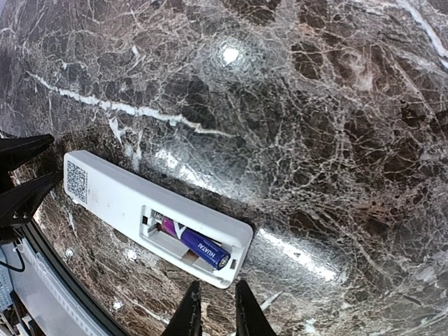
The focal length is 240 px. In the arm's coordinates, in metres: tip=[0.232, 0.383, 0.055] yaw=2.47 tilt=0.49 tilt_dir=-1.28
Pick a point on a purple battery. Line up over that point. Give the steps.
Purple battery: pixel (199, 244)
Where the gripper would land: (237, 263)
Offset right in the image ≈ -0.017 m
Offset up in the image ≈ 0.011 m
Image right, in the arm's axes = (cos(yaw), sin(yaw)) = (cos(2.47), sin(2.47)) = (-0.783, 0.622)
Image up, in the arm's axes = (-sin(yaw), cos(yaw)) = (-0.622, -0.783)
Move = offset right × image right + offset up × image up = -0.017 × (-0.783, 0.622) + 0.011 × (-0.622, -0.783) = (0.006, -0.019) m
Goal = tip + move = (0.232, 0.383) + (0.006, -0.019) = (0.238, 0.364) m
Distance to move = √(0.006² + (-0.019)²) = 0.01992 m
Already lined up (within 0.02 m)? 0.01992 < 0.02, so yes
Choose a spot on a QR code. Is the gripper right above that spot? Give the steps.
QR code: pixel (77, 175)
Where the gripper would land: (237, 263)
Offset right in the image ≈ -0.121 m
Offset up in the image ≈ 0.037 m
Image right, in the arm's axes = (cos(yaw), sin(yaw)) = (cos(2.47), sin(2.47)) = (-0.783, 0.622)
Image up, in the arm's axes = (-sin(yaw), cos(yaw)) = (-0.622, -0.783)
Move = offset right × image right + offset up × image up = -0.121 × (-0.783, 0.622) + 0.037 × (-0.622, -0.783) = (0.072, -0.104) m
Goal = tip + move = (0.232, 0.383) + (0.072, -0.104) = (0.304, 0.279) m
Distance to move = √(0.072² + (-0.104)²) = 0.126 m
Lined up (within 0.02 m)? 0.126 ≥ 0.02, so no
